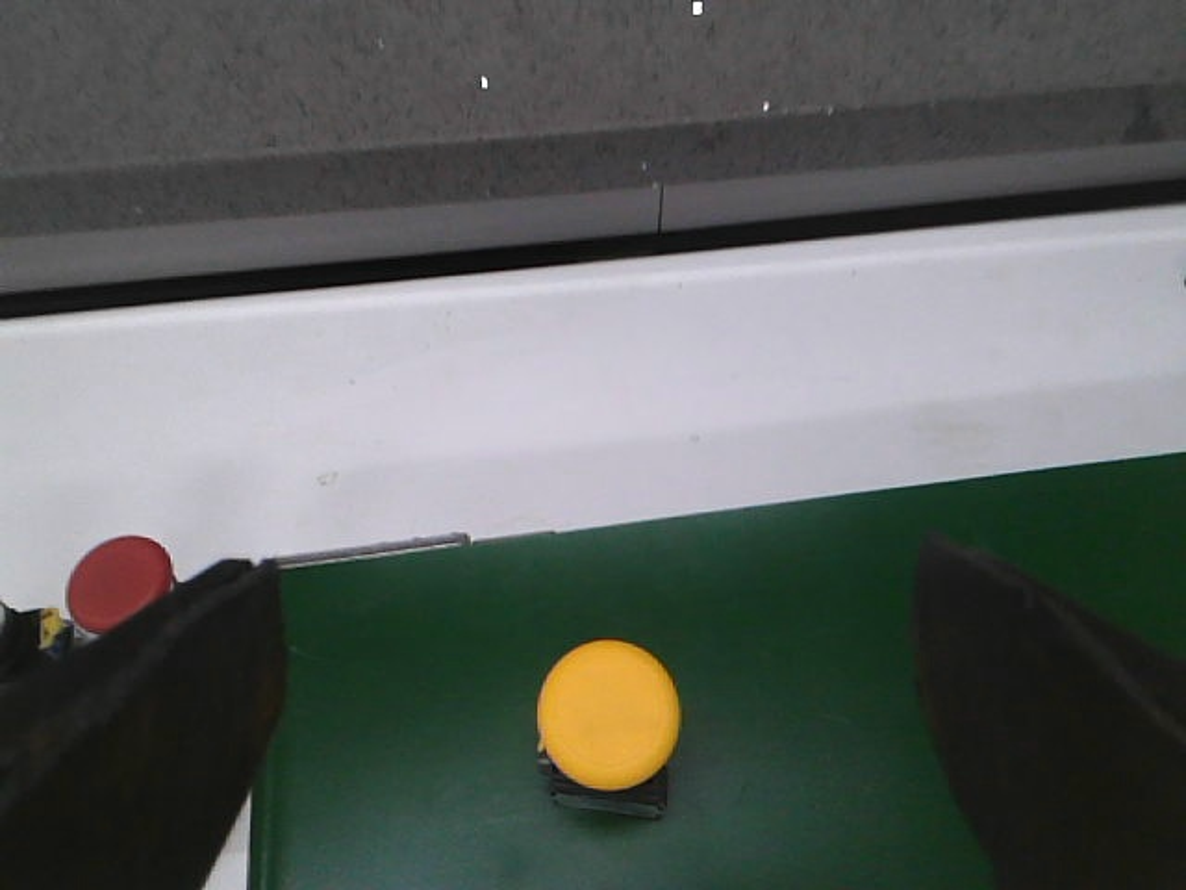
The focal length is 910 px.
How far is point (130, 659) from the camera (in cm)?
7.3
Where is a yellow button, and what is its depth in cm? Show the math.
Position in the image: (610, 712)
Edge pixels: (556, 662), (660, 766)
Apparent size = √((660 − 556)² + (766 − 662)²) = 147 px
Actual size ≈ 4.0 cm
Depth = focal length × actual size / apparent size = 910 × 4.0 / 147 = 24.8 cm
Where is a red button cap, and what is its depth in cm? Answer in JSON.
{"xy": [121, 581], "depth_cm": 33.3}
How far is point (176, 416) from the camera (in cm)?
45.6
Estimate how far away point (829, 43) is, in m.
0.451
